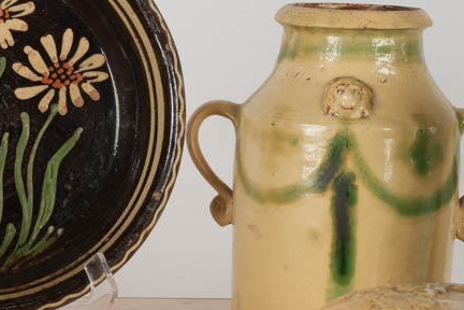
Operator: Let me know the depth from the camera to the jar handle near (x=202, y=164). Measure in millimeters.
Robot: 1836
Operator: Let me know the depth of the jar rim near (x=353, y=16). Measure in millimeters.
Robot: 1712
